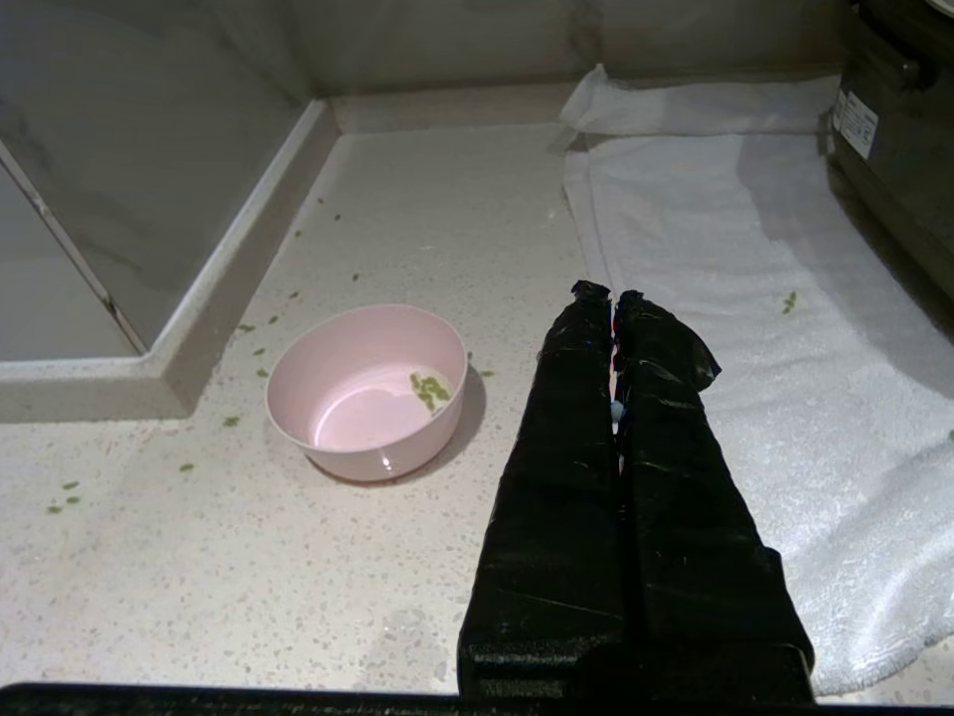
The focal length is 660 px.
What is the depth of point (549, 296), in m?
0.487
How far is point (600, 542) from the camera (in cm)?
8.0
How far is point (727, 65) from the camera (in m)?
0.663
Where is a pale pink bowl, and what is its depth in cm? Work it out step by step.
Position in the image: (351, 414)
Edges: (310, 457), (439, 318)
Apparent span = √((439 - 310)² + (457 - 318)²) = 190 px
Real span ≈ 11.6 cm
Distance from the camera = focal length · real span / apparent span = 660 · 11.6 / 190 = 40.3 cm
